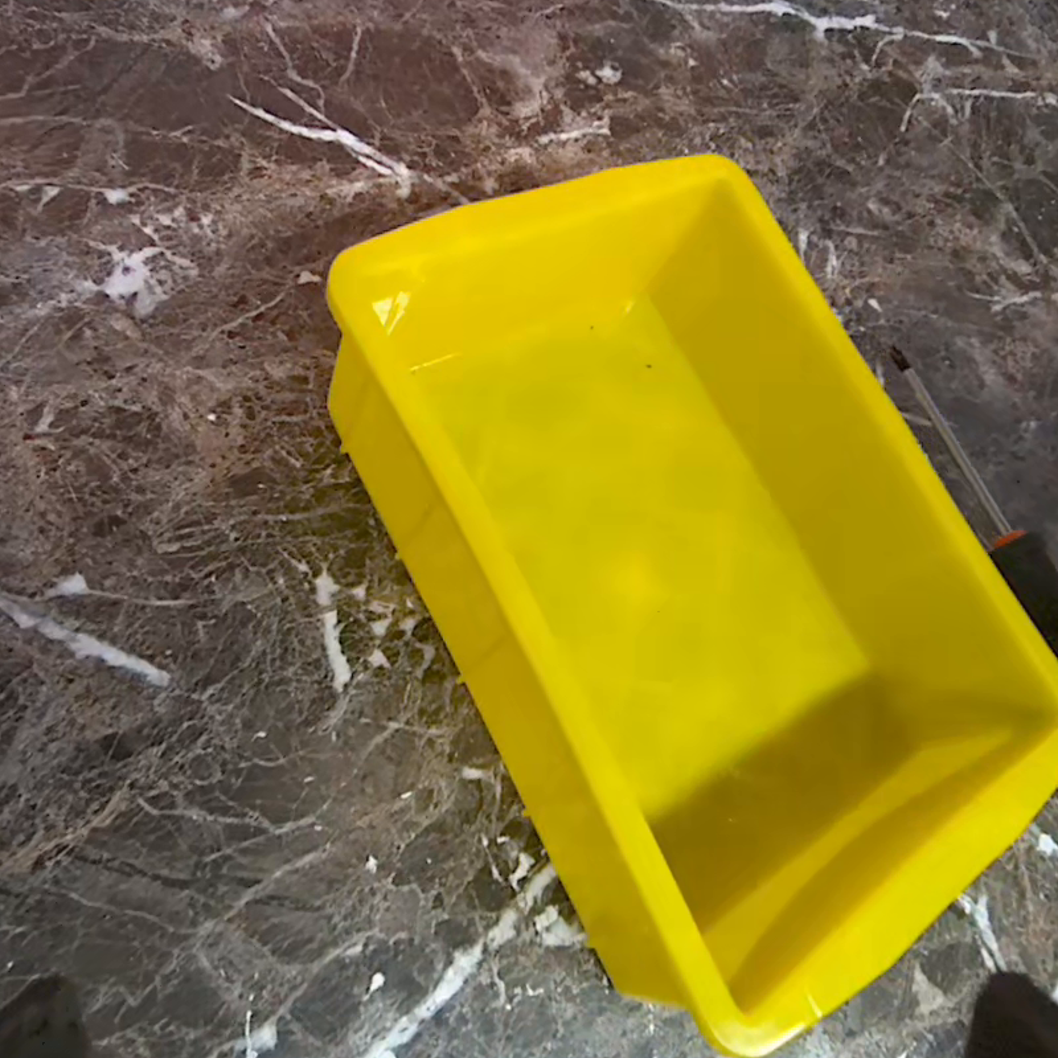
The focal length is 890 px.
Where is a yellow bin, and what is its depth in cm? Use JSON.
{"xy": [773, 692], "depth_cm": 34.4}
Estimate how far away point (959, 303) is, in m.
0.487
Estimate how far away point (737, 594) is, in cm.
35.5
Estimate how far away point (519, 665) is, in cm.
25.1
